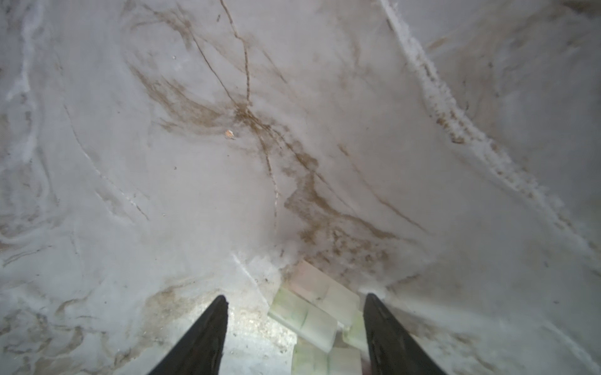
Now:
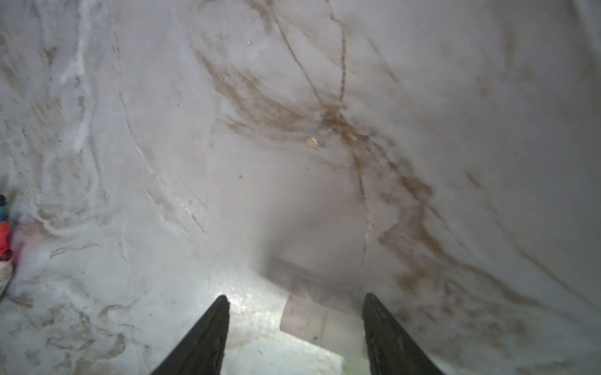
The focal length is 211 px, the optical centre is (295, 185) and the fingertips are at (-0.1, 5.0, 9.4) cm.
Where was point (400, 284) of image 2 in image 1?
[303, 237]
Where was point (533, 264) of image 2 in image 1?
[387, 207]
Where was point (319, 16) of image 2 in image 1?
[226, 35]
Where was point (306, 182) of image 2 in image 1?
[227, 167]
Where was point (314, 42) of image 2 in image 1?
[224, 55]
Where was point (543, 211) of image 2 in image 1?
[388, 168]
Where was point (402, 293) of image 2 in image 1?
[305, 244]
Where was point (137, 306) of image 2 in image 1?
[93, 297]
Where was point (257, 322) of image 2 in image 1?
[198, 289]
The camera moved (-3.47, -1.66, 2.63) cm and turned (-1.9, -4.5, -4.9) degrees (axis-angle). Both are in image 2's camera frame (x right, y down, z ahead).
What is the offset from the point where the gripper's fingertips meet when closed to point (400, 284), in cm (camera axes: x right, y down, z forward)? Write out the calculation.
Same point in image 1: (303, 237)
Lens distortion: small
Without the rotation = (303, 237) rotated by (1.9, 4.5, 4.9) degrees = (315, 231)
Shift in x = 315 − 400 = -85 px
Pixels from centre = 315 − 295 = 20 px
Depth = (focal length × move right − pixels from centre × move ahead) ÷ shift = (211 × (-3.47) − 20 × 2.63) ÷ (-85) = (-732.17 − 52.6) ÷ (-85) = -784.77 ÷ (-85) = 9.2 cm
Right of the camera ≈ 4.6 cm
Down from the camera ≈ 4.1 cm
Offset = (right, down, depth) − fingertips = (4.6, 4.1, 9.2) − (-0.1, 5.0, 9.4) = (4.7, -0.9, -0.2) cm
If I closed now, would that point be between the fingertips? maybe
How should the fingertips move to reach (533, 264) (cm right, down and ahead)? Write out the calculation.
Same point in image 1: (387, 207)
Lens distortion: small
Without the rotation = (387, 207) rotated by (1.9, 4.5, 4.9) degrees = (405, 209)
Shift in x = 405 − 533 = -128 px
Pixels from centre = 405 − 295 = 110 px
Depth = (focal length × move right − pixels from centre × move ahead) ÷ shift = (211 × (-3.47) − 110 × 2.63) ÷ (-128) = (-732.17 − 289.3) ÷ (-128) = -1021.47 ÷ (-128) = 8.0 cm
Right of the camera ≈ 9.0 cm
Down from the camera ≈ 2.8 cm
Offset = (right, down, depth) − fingertips = (9.0, 2.8, 8.0) − (-0.1, 5.0, 9.4) = (9.1, -2.2, -1.4) cm
If I closed now, would that point be between the fingertips? no
